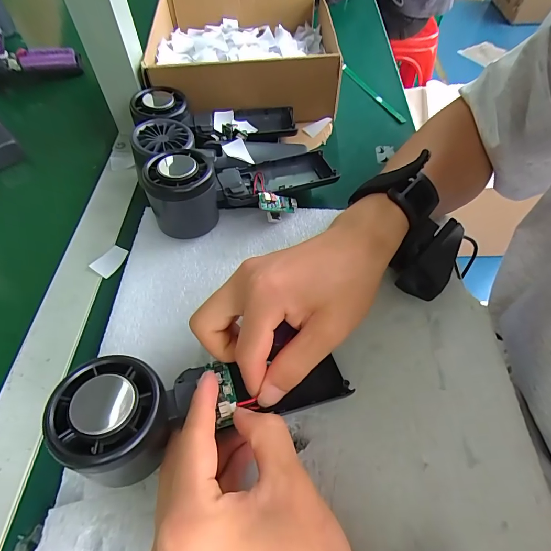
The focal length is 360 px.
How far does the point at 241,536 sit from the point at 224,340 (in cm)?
10.0

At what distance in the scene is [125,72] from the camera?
35.0 cm

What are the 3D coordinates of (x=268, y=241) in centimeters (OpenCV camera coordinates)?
(-0.6, -2.9, 30.5)

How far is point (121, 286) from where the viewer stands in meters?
0.282

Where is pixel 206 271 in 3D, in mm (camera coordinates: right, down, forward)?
(-57, -3, 290)

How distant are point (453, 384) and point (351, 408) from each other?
7.1 cm

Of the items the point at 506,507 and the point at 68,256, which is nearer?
the point at 506,507

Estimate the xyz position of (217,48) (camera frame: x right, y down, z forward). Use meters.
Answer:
(-0.066, -0.256, 0.403)

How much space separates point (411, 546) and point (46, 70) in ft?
2.053

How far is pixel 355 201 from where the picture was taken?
0.267 meters

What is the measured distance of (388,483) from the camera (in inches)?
8.16

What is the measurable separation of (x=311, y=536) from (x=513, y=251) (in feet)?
0.945

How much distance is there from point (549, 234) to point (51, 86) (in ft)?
2.048

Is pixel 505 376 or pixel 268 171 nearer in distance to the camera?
pixel 505 376

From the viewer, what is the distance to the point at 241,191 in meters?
0.299

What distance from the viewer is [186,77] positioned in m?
0.359

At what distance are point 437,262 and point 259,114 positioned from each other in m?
0.254

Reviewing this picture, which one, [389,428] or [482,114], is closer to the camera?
[389,428]

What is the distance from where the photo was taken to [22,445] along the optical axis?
22.8cm

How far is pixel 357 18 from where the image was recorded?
2.241 feet

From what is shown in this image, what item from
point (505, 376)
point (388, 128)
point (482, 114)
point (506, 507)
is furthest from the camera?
point (388, 128)

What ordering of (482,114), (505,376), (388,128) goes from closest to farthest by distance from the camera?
(505,376)
(482,114)
(388,128)

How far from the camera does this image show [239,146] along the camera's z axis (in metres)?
0.339
